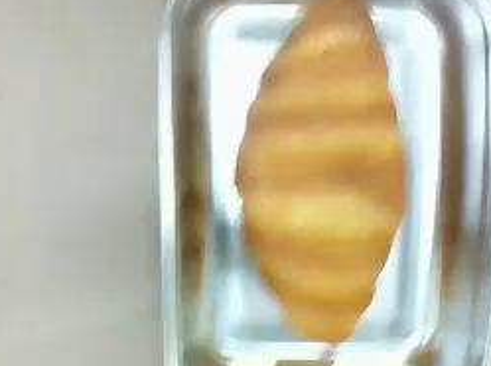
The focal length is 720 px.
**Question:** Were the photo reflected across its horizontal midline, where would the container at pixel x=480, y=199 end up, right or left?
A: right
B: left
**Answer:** A

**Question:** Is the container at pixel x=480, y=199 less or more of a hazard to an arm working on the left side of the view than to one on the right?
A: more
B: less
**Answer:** B

